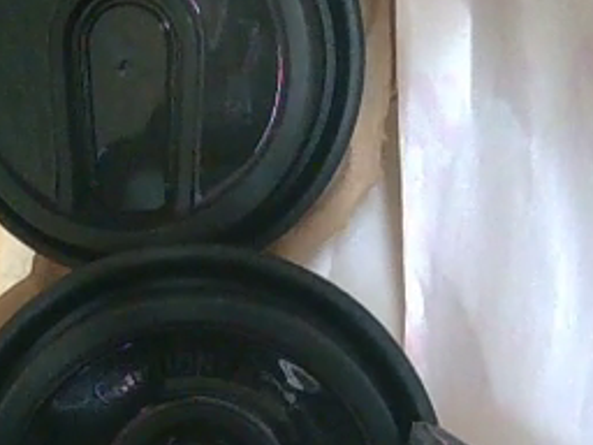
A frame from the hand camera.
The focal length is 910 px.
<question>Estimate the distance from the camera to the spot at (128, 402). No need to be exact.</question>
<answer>0.14 meters.</answer>
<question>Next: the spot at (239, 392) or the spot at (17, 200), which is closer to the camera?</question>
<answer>The spot at (239, 392).</answer>
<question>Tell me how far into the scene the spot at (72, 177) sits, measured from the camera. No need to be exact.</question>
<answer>0.17 meters.</answer>
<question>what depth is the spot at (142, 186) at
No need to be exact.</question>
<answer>0.18 meters.</answer>
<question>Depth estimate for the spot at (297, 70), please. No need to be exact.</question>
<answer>0.18 meters.</answer>
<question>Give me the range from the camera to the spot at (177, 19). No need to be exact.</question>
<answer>0.18 meters.</answer>
